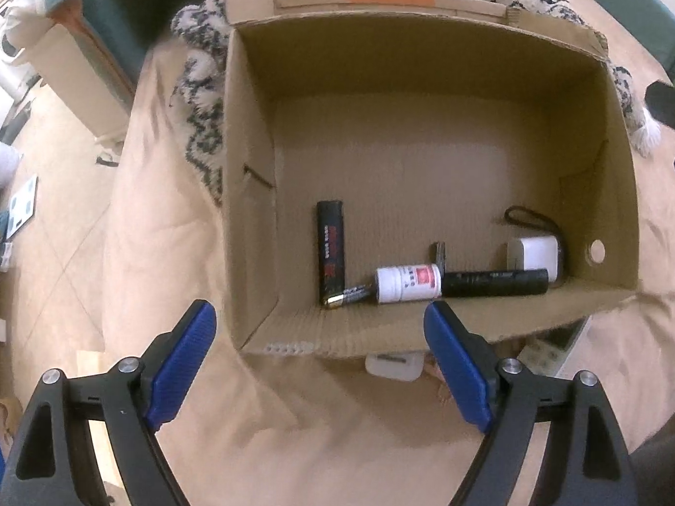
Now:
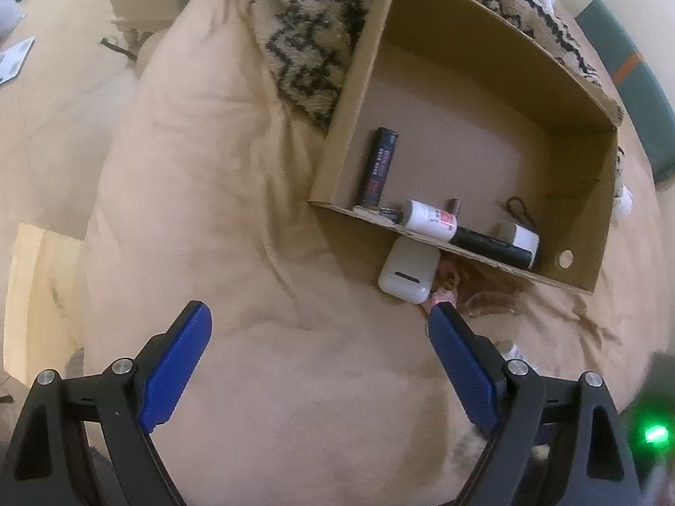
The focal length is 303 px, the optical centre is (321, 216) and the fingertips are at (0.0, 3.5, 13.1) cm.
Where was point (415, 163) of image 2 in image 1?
[377, 222]
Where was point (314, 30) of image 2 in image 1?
[217, 125]
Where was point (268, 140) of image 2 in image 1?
[218, 255]
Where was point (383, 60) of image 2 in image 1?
[300, 119]
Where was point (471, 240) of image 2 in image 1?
[465, 286]
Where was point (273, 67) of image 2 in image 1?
[200, 177]
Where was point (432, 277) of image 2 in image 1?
[422, 352]
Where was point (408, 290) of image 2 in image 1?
[398, 371]
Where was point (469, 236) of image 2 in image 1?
[461, 281]
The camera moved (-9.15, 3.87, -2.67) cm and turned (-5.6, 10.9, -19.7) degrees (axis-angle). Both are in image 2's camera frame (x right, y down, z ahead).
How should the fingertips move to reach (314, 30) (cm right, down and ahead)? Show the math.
Match in image 1: (217, 125)
Lens distortion: large, but it has little effect on this depth
With the camera's turn undone = (217, 125) rotated by (5.6, -10.9, 19.7) degrees = (191, 39)
Parallax in x = 191 − 314 = -123 px
Pixels from centre = 191 − 321 = -130 px
Depth = (focal length × move right − pixels from centre × move ahead) ÷ parallax = (303 × (-9.15) − (-130) × (-2.67)) ÷ (-123) = (-2772.45 − 347.1) ÷ (-123) = -3119.55 ÷ (-123) = 25.4 cm
Right of the camera ≈ -0.6 cm
Down from the camera ≈ -18.1 cm
Offset = (right, down, depth) − fingertips = (-0.6, -18.1, 25.4) − (0.0, 3.5, 13.1) = (-0.6, -21.6, 12.3) cm
Between the fingers? no
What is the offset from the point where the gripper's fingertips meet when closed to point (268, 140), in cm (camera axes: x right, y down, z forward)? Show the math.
Match in image 1: (218, 255)
Lens distortion: small
With the camera's turn undone = (218, 255) rotated by (5.6, -10.9, 19.7) degrees = (147, 177)
Parallax in x = 147 − 268 = -121 px
Pixels from centre = 147 − 321 = -174 px
Depth = (focal length × move right − pixels from centre × move ahead) ÷ parallax = (303 × (-9.15) − (-174) × (-2.67)) ÷ (-121) = (-2772.45 − 464.58) ÷ (-121) = -3237.03 ÷ (-121) = 26.8 cm
Right of the camera ≈ -4.8 cm
Down from the camera ≈ -6.9 cm
Offset = (right, down, depth) − fingertips = (-4.8, -6.9, 26.8) − (0.0, 3.5, 13.1) = (-4.8, -10.4, 13.7) cm
Between the fingers? no
